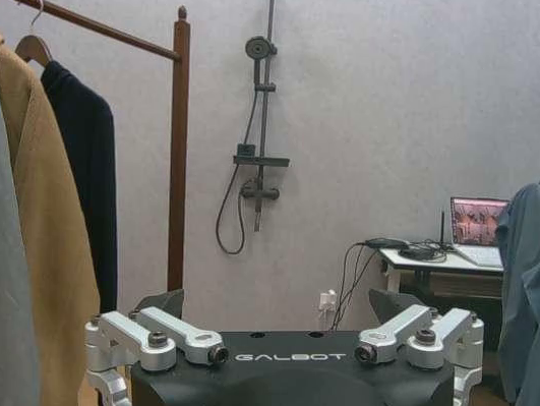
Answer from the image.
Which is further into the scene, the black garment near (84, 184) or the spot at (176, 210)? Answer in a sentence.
Measured from the camera, the farther of the black garment near (84, 184) and the spot at (176, 210) is the spot at (176, 210).

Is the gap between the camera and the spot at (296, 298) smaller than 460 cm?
yes

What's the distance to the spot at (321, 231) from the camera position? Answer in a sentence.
From the viewpoint of this photo, the spot at (321, 231) is 210 cm away.

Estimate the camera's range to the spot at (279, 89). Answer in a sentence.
The camera's distance to the spot at (279, 89) comes out to 205 cm.

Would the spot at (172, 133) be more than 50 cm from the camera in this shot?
yes

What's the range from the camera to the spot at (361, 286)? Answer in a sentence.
The estimated depth of the spot at (361, 286) from the camera is 210 cm.

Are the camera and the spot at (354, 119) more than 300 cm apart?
no

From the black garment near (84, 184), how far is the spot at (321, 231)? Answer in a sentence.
In the real scene, the black garment near (84, 184) and the spot at (321, 231) are separated by 149 cm, point to point.

